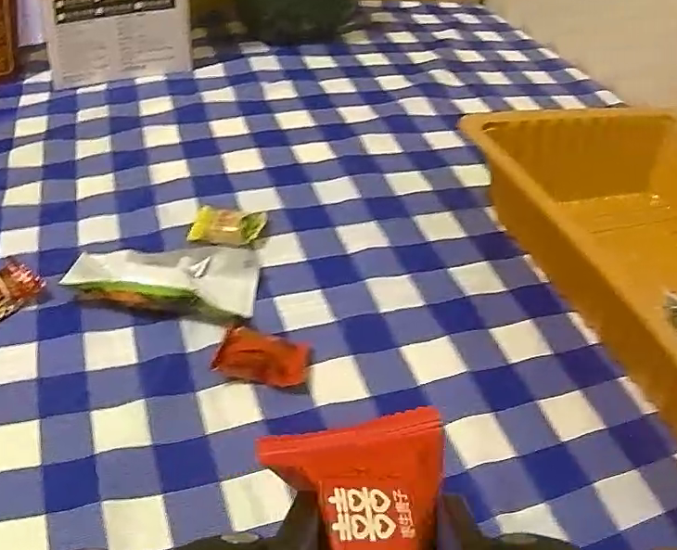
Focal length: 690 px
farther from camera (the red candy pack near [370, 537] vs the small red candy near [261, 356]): the small red candy
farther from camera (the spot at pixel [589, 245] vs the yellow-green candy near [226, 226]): the yellow-green candy near [226, 226]
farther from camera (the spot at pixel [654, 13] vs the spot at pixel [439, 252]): the spot at pixel [654, 13]
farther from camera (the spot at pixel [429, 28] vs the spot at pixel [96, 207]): the spot at pixel [429, 28]
